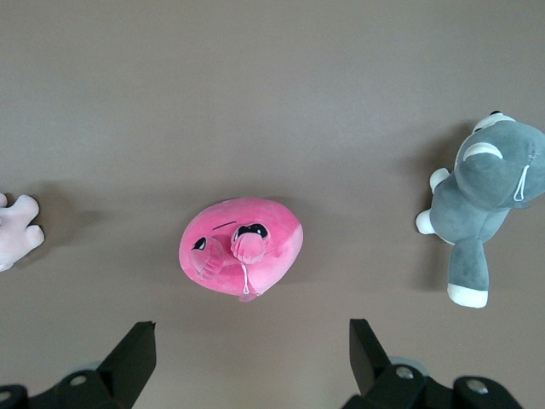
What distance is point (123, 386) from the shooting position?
118mm

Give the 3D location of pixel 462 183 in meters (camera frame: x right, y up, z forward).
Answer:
(0.255, 0.030, 0.443)

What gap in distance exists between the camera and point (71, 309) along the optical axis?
0.62 m

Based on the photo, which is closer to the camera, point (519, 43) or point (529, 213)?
point (519, 43)

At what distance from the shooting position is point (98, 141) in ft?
1.86

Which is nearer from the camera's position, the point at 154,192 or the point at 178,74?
the point at 178,74

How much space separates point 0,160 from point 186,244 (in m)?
0.40

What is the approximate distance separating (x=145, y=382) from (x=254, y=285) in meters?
0.32

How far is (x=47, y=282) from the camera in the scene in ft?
2.02

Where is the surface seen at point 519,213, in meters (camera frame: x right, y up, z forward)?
(0.412, -0.013, 0.549)

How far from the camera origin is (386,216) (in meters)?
0.56

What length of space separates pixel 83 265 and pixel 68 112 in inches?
10.79

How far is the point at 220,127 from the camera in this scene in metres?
0.55

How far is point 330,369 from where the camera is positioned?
61.6cm

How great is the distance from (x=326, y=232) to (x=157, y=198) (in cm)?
30.1

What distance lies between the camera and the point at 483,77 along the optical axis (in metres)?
0.52

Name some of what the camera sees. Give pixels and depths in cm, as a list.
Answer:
- pink toy [241, 246]: 39.1 cm

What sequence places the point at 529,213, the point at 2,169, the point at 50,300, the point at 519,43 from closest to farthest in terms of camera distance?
1. the point at 519,43
2. the point at 529,213
3. the point at 2,169
4. the point at 50,300
